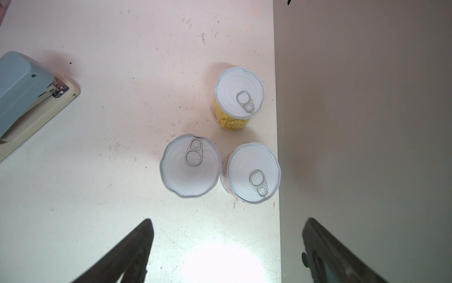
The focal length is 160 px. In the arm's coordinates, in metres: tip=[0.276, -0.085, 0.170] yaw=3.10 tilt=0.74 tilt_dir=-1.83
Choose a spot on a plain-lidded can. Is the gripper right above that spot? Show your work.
Plain-lidded can: pixel (191, 166)
Spot straight below the gripper: (205, 201)
Offset right in the picture: about -0.024 m
Offset up in the picture: about 0.044 m
Picture right, in the arm's axes = (cos(yaw), sin(yaw)) = (cos(3.10), sin(3.10)) = (-0.999, 0.042)
Picture up, in the arm's axes = (-sin(yaw), cos(yaw)) = (-0.042, -0.999)
Move = offset right * picture right + offset up * picture up = -0.024 * (-0.999, 0.042) + 0.044 * (-0.042, -0.999) = (0.022, -0.045) m
New position = tip + move = (0.276, -0.085) + (0.022, -0.045) = (0.298, -0.130) m
Distance to move = sqrt(0.022^2 + (-0.045)^2) = 0.050 m
Lined up (within 0.02 m)? 0.050 >= 0.02, so no
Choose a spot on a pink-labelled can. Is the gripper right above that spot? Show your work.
Pink-labelled can: pixel (253, 174)
Spot straight below the gripper: (205, 201)
Offset right in the picture: about 0.057 m
Offset up in the picture: about 0.036 m
Picture right, in the arm's axes = (cos(yaw), sin(yaw)) = (cos(3.10), sin(3.10)) = (-0.999, 0.042)
Picture up, in the arm's axes = (-sin(yaw), cos(yaw)) = (-0.042, -0.999)
Move = offset right * picture right + offset up * picture up = 0.057 * (-0.999, 0.042) + 0.036 * (-0.042, -0.999) = (-0.058, -0.034) m
New position = tip + move = (0.276, -0.085) + (-0.058, -0.034) = (0.218, -0.119) m
Distance to move = sqrt((-0.058)^2 + (-0.034)^2) = 0.067 m
Lined up (within 0.02 m)? 0.067 >= 0.02, so no
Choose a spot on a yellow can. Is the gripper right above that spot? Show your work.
Yellow can: pixel (239, 94)
Spot straight below the gripper: (205, 201)
Offset right in the picture: about 0.038 m
Offset up in the picture: about 0.141 m
Picture right, in the arm's axes = (cos(yaw), sin(yaw)) = (cos(3.10), sin(3.10)) = (-0.999, 0.042)
Picture up, in the arm's axes = (-sin(yaw), cos(yaw)) = (-0.042, -0.999)
Move = offset right * picture right + offset up * picture up = 0.038 * (-0.999, 0.042) + 0.141 * (-0.042, -0.999) = (-0.044, -0.139) m
New position = tip + move = (0.276, -0.085) + (-0.044, -0.139) = (0.232, -0.224) m
Distance to move = sqrt((-0.044)^2 + (-0.139)^2) = 0.146 m
Lined up (within 0.02 m)? 0.146 >= 0.02, so no
